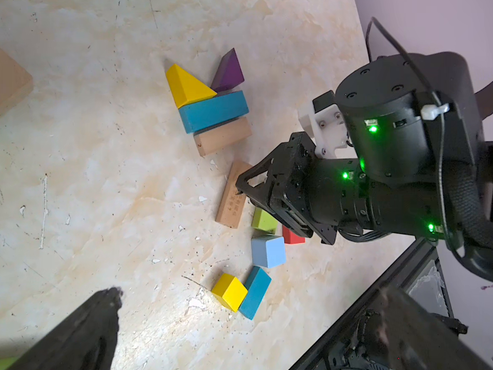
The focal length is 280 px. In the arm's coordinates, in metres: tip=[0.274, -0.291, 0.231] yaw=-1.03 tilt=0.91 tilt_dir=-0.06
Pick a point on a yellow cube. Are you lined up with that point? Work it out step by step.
Yellow cube: at (230, 291)
Where the gripper would land if lowered vertically: (110, 252)
Error right in the image ≈ 0.121 m
Error up in the image ≈ -0.042 m
Image right, in the arm's axes = (cos(yaw), sin(yaw)) = (cos(-1.03), sin(-1.03)) = (0.515, -0.857)
Image up, in the arm's axes = (-sin(yaw), cos(yaw)) = (0.857, 0.515)
Move = error right * image right + error up * image up = 0.121 * (0.515, -0.857) + (-0.042) * (0.857, 0.515) = (0.026, -0.125) m
Target = tip + move = (0.274, -0.291) + (0.026, -0.125) = (0.300, -0.416) m
Distance to move = sqrt(0.026^2 + (-0.125)^2) = 0.128 m
Lined up (within 0.02 m)? 0.128 >= 0.02, so no
